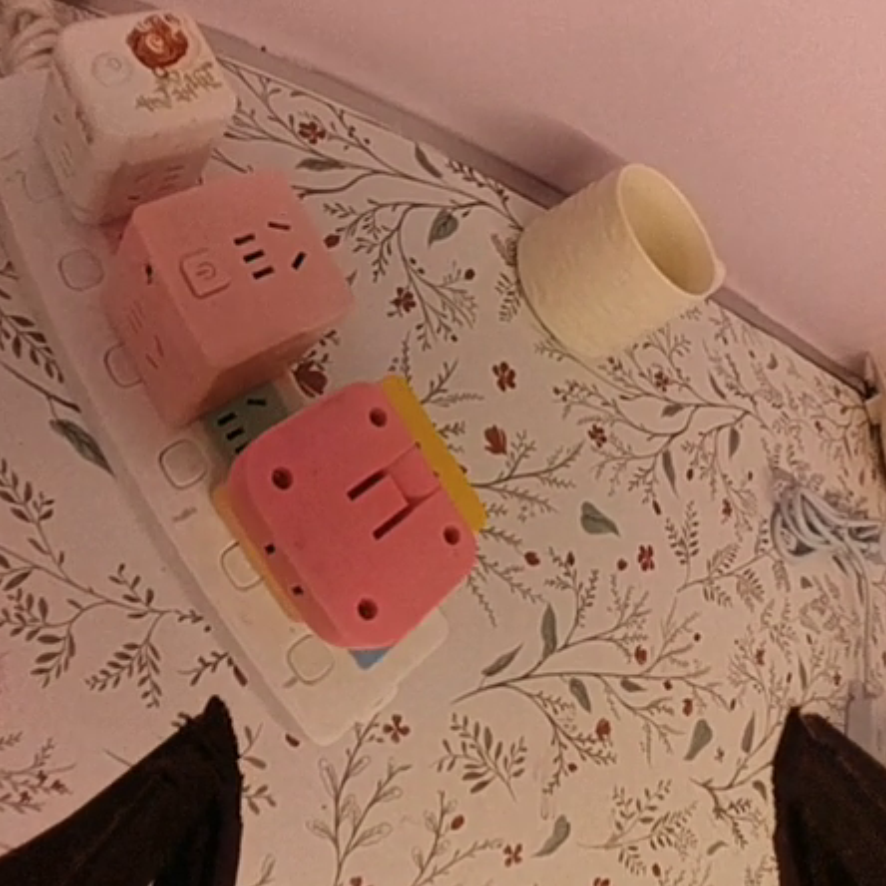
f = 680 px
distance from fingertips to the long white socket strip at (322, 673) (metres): 0.16
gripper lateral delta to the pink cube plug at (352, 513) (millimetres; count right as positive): -41
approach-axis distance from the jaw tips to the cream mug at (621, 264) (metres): 0.30
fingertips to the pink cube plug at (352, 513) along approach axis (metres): 0.08
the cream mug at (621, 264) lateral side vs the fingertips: right
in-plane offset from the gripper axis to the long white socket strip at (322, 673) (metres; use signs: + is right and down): [-0.07, 0.10]
